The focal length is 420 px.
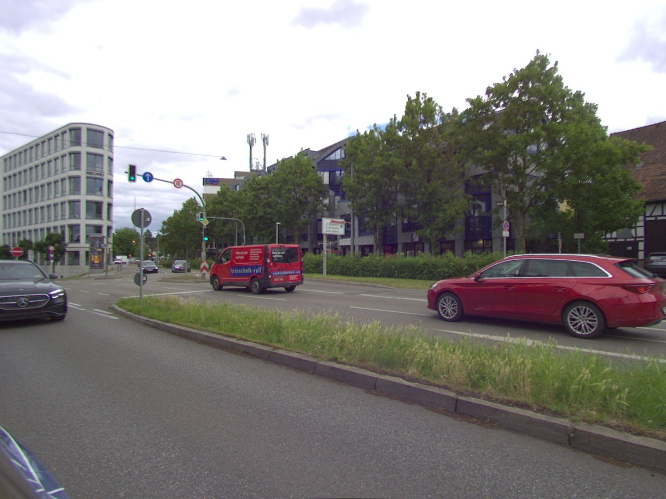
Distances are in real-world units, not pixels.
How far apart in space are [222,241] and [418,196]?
5012cm

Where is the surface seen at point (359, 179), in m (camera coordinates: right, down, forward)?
(2.52, -6.46, 39.54)

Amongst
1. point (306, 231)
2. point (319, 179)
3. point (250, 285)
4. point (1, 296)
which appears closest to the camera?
point (1, 296)

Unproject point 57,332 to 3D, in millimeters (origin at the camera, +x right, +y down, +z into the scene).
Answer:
(-6370, 1863, 9943)

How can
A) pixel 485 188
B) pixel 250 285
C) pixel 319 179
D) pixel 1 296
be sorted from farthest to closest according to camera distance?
pixel 319 179 > pixel 485 188 > pixel 250 285 > pixel 1 296

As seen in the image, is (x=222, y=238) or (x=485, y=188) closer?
(x=485, y=188)

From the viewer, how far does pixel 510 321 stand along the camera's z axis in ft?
27.7

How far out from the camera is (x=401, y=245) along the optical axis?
41.4m

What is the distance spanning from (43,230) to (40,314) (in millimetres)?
68495

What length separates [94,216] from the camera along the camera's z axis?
62251mm

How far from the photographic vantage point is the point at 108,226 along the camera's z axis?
2522 inches

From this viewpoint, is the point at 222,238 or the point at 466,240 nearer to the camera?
the point at 466,240

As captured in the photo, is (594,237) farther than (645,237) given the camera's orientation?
No

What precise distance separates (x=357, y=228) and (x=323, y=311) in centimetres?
3599

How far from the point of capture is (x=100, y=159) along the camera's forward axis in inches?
2473

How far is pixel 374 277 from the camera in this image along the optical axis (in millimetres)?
27951

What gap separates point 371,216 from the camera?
37.8 m

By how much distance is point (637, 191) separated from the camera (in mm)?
21413

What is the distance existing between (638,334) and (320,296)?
1203cm

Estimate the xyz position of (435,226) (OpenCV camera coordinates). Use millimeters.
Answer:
(7967, -1748, 31881)

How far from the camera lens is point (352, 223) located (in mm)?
40514

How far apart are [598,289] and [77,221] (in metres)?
69.5

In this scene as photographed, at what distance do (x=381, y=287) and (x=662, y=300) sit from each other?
1413 centimetres
